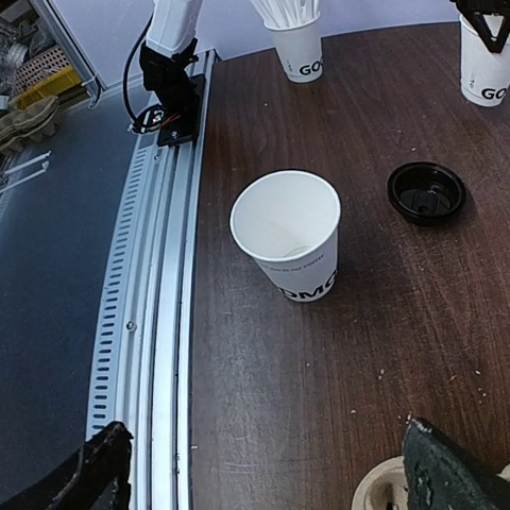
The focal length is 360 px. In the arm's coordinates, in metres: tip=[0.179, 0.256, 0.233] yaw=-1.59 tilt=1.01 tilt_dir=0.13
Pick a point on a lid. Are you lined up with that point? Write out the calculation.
Lid: at (425, 191)
Where the gripper would land if lowered straight down: (328, 455)
Gap right in the picture ≈ 0.138 m
Gap up in the picture ≈ 0.261 m
Picture right, in the arm's axes = (cos(yaw), sin(yaw)) = (cos(-1.59), sin(-1.59)) = (-0.019, -1.000)
Picture up, in the arm's axes = (-sin(yaw), cos(yaw)) = (1.000, -0.019)
Move = gap right * picture right + gap up * picture up = 0.138 * (-0.019, -1.000) + 0.261 * (1.000, -0.019) = (0.258, -0.143) m
New position = tip + move = (0.179, 0.256) + (0.258, -0.143) = (0.437, 0.113) m
Length of the move = sqrt(0.258^2 + (-0.143)^2) = 0.295 m
Lined up (within 0.02 m)? 0.295 >= 0.02, so no
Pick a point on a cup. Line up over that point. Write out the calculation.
Cup: at (284, 222)
Where the gripper would land if lowered straight down: (328, 455)
Gap right in the picture ≈ -0.013 m
Gap up in the picture ≈ 0.170 m
Picture right, in the arm's axes = (cos(yaw), sin(yaw)) = (cos(-1.59), sin(-1.59)) = (-0.019, -1.000)
Picture up, in the arm's axes = (-sin(yaw), cos(yaw)) = (1.000, -0.019)
Move = gap right * picture right + gap up * picture up = -0.013 * (-0.019, -1.000) + 0.170 * (1.000, -0.019) = (0.170, 0.010) m
New position = tip + move = (0.179, 0.256) + (0.170, 0.010) = (0.349, 0.266) m
Length of the move = sqrt(0.170^2 + 0.010^2) = 0.170 m
Lined up to begin with (within 0.02 m)? 0.170 >= 0.02, so no
